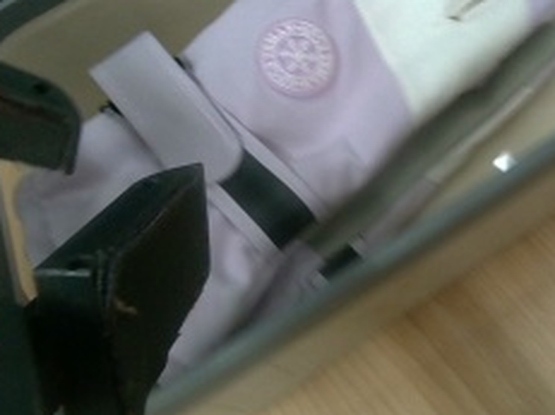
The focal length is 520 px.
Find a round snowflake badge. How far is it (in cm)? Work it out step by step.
Pixel: (296, 46)
Opposite edges: (260, 57), (335, 57)
Size in pixels = 335 - 260 = 75 px
Physical size: about 2.7 cm
Depth = focal length * physical size / size in pixels = 520 * 2.7 / 75 = 18.7 cm
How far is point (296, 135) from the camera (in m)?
0.19
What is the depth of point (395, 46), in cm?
19.7
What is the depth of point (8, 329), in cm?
5.9
